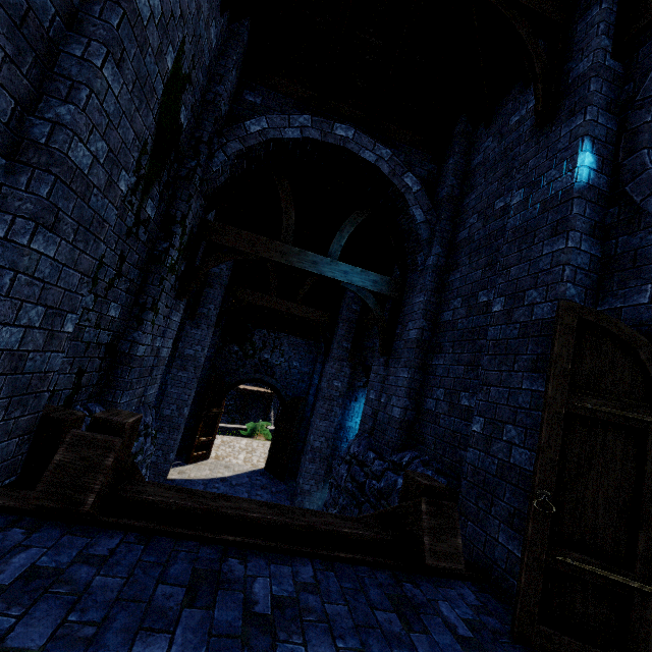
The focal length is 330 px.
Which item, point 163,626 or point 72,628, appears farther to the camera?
point 163,626

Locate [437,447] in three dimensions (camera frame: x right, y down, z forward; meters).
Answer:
(1.69, 1.85, 4.95)

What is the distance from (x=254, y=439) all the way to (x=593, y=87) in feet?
67.3

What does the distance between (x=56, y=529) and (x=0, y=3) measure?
3.44 meters

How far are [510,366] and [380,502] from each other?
119 inches

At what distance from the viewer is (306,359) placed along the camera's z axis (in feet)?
49.9

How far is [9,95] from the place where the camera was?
2170mm

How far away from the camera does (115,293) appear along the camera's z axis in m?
4.41

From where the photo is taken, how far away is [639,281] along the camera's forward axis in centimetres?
293

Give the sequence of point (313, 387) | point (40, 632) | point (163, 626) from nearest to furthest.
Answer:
point (40, 632), point (163, 626), point (313, 387)

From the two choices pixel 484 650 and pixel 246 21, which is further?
pixel 246 21

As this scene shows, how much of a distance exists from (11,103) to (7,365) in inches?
71.8

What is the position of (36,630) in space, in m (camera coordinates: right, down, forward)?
(-1.43, 1.50, 1.60)

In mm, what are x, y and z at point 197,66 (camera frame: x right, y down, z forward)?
(-1958, -3939, 4953)

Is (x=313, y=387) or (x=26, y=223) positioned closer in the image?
(x=26, y=223)

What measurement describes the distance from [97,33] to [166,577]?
4011mm

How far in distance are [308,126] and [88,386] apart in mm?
5685

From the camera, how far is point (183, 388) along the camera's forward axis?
35.9ft

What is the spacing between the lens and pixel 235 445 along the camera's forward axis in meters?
17.0

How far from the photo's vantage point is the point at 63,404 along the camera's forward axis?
12.8ft

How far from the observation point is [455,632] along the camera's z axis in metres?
2.36

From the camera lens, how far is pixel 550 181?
3.78m

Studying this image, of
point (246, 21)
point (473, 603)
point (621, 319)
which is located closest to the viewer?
point (473, 603)
